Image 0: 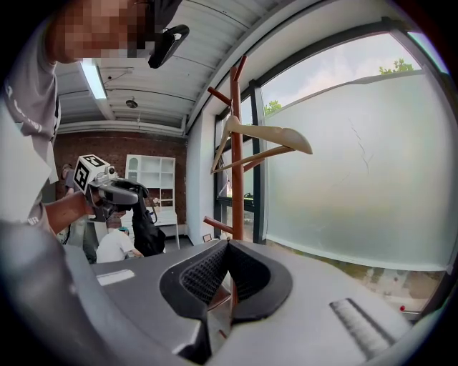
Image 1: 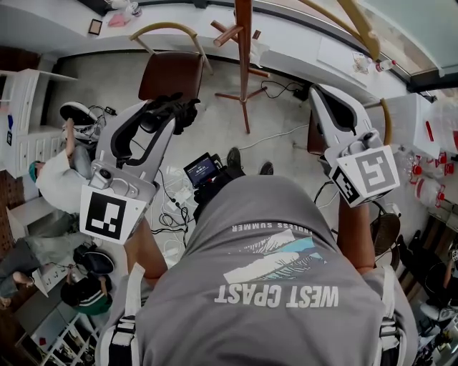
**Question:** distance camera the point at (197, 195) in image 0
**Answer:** 1.76 m from the camera.

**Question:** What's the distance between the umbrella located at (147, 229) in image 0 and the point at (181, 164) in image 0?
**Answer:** 2.58 m or so.

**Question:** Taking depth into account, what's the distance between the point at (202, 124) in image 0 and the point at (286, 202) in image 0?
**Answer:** Looks like 1.72 m.

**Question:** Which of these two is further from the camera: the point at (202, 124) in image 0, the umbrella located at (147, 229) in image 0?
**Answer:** The point at (202, 124) in image 0 is farther.

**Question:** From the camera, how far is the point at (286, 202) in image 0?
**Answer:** I'd say 0.88 m.

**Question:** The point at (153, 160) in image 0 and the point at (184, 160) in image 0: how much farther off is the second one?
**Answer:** Roughly 0.59 m farther from the camera.

